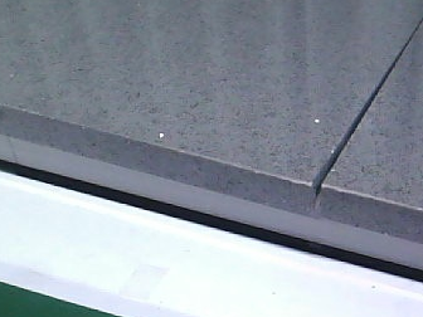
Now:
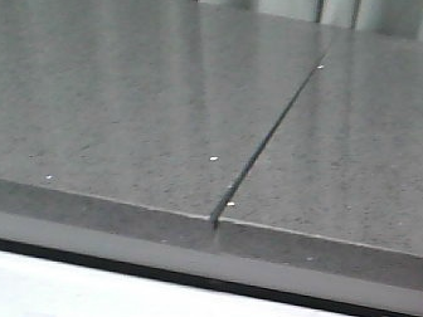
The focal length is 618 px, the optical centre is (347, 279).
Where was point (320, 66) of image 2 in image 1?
out of view
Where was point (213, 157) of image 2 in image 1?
[316, 120]
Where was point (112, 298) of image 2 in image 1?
[215, 257]
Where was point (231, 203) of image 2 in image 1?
[333, 169]
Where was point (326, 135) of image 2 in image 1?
out of view
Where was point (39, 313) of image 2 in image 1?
[148, 268]
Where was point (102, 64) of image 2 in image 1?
[209, 17]
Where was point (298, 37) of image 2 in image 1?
out of view
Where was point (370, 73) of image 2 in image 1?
out of view
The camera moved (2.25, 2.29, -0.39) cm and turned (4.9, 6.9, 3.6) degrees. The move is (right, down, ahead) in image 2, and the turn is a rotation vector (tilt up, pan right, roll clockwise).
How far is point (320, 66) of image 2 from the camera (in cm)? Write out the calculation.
Same point in image 1: out of view, so can't triangulate
Depth: about 92.4 cm
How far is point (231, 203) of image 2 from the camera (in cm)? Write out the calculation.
Same point in image 1: (333, 169)
Lens distortion: small
Corrected for the turn = (333, 169) rotated by (-4.9, -6.9, -3.6) degrees = (253, 225)
Parallax in x = 253 - 231 = 22 px
Pixels from centre = 253 - 347 = -94 px
Depth = (focal length * move right - pixels from centre * move ahead) / parallax = (618 * 2.25 - (-94) * (-0.39)) / 22 = (1390.5 - 36.66) / 22 = 1353.84 / 22 = 61.5 cm
